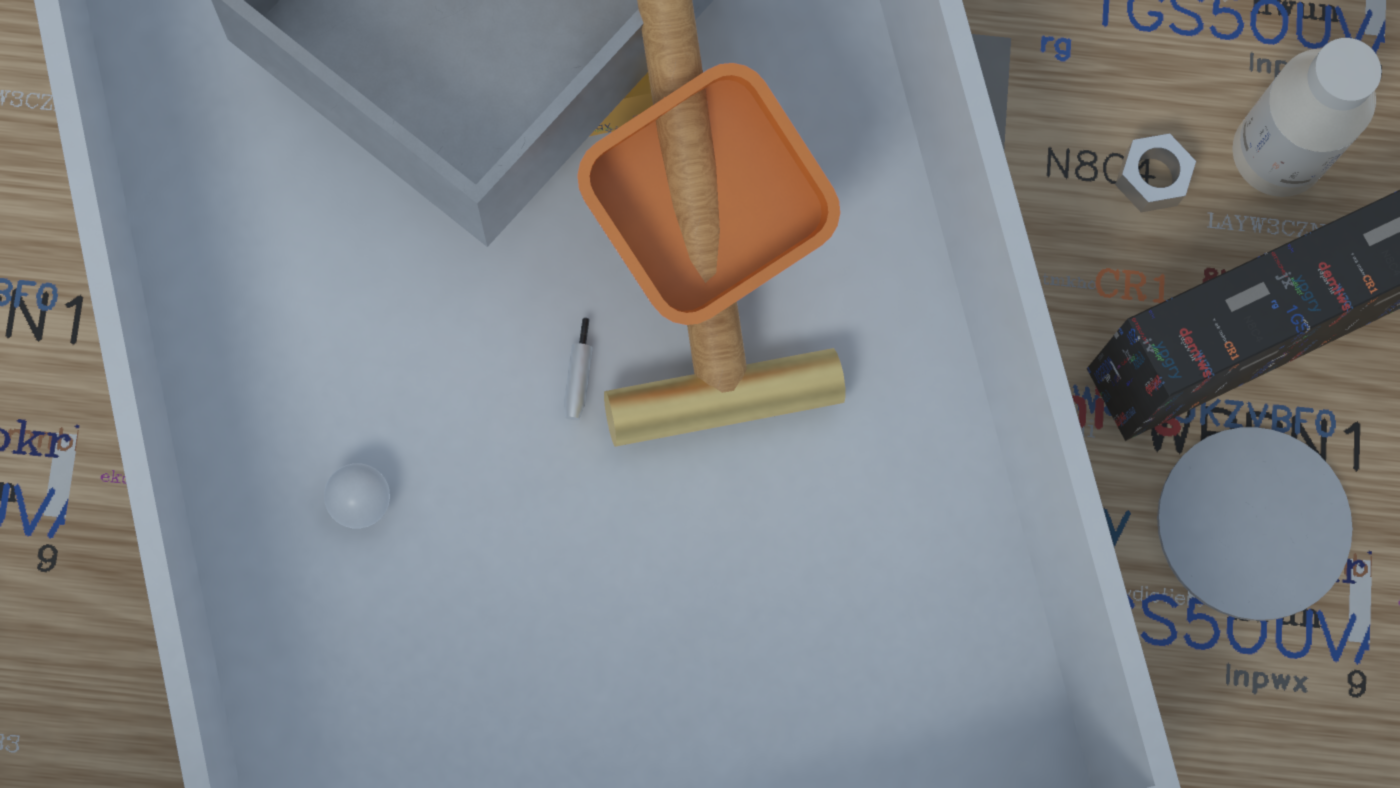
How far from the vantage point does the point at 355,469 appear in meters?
1.168

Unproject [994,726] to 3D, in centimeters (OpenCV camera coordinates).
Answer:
(13.6, 15.4, 118.3)

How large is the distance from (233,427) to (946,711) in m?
0.358

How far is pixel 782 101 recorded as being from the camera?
1.249 m

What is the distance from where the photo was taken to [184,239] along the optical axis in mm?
1217

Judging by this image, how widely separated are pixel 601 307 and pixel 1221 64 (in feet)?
1.095

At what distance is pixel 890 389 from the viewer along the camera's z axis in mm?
1218

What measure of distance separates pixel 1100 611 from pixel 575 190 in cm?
33.2

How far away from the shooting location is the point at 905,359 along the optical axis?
4.009 ft

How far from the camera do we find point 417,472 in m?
1.196

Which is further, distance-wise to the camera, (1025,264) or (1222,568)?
(1222,568)

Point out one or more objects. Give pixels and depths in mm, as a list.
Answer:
- coaster (1254, 524): 1211 mm
- nut (1167, 156): 1246 mm

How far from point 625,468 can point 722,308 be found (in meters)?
0.107

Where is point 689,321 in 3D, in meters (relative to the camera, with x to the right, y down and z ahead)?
(-0.005, -0.032, 1.138)

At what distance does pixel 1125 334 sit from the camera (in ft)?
3.778

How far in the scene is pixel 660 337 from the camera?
1.218 meters

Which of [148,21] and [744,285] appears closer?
[744,285]
